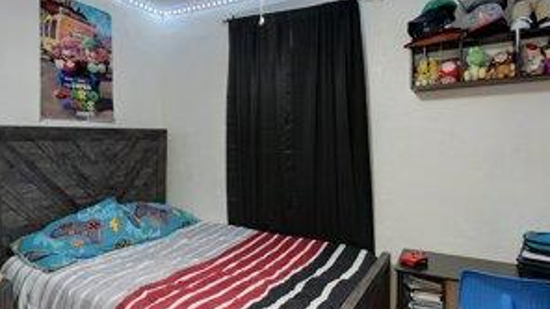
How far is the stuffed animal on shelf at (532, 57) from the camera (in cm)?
215.4
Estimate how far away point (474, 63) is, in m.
2.312
